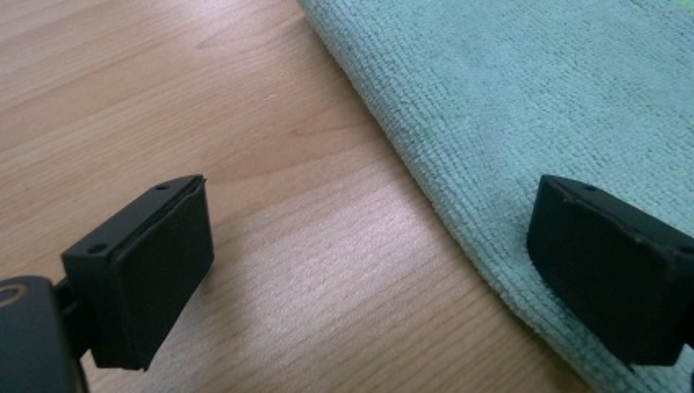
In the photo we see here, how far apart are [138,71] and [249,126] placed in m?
0.051

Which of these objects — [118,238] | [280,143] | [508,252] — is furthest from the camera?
[280,143]

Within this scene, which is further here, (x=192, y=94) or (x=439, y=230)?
(x=192, y=94)

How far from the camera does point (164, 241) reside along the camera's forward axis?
0.228 ft

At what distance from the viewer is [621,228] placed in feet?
0.211

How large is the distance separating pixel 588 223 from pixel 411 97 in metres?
0.054

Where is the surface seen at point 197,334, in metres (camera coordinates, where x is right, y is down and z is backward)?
(-0.039, 0.036, -0.092)

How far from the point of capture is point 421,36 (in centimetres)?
11.0

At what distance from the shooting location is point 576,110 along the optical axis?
0.358 feet

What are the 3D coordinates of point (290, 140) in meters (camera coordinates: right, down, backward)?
(-0.019, -0.019, -0.117)

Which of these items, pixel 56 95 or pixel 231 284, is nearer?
pixel 231 284

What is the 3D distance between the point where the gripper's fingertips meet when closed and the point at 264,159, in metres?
0.039

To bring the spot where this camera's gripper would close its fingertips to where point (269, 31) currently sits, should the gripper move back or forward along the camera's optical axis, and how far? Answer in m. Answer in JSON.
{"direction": "forward", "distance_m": 0.026}

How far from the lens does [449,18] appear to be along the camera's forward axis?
11.9cm

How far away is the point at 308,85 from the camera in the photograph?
0.414 ft

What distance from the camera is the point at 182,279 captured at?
7.6cm

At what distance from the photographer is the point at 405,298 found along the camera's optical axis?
0.313ft

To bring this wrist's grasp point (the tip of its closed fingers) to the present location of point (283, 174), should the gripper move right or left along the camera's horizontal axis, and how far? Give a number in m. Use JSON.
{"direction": "left", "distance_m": 0.030}

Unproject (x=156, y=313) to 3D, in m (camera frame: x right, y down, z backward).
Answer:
(-0.036, 0.022, -0.067)

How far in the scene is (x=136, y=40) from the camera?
0.446 ft

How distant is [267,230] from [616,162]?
0.336ft

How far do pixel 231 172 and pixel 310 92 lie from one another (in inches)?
1.55

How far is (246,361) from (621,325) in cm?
8.2

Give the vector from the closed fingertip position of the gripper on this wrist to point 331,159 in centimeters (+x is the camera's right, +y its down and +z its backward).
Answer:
(-1.5, -1.4, -0.2)

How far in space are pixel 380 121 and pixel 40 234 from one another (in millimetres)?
107

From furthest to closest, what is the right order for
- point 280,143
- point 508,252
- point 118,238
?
point 280,143
point 508,252
point 118,238

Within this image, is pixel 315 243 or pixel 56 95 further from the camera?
pixel 56 95
